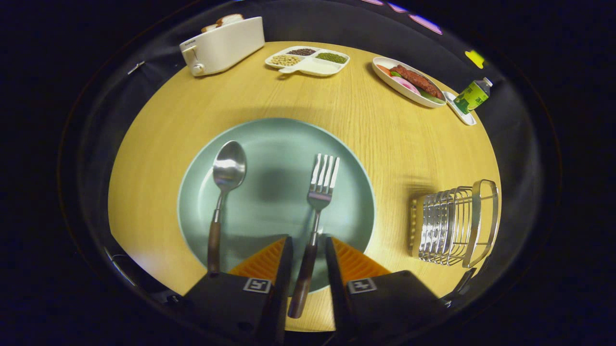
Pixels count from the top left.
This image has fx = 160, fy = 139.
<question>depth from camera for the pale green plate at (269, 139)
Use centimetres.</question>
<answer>It's about 17.0 cm away.</answer>
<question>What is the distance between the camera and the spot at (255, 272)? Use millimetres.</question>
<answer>It's about 78 mm away.</answer>
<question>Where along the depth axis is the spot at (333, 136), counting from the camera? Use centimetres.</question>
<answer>Close to 16.1 cm.</answer>
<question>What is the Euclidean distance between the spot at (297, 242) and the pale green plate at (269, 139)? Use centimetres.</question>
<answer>I get 13.2 cm.</answer>
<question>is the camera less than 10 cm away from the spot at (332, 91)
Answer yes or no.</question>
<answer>No</answer>
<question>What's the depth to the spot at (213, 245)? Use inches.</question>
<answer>Estimated at 4.5 in.</answer>
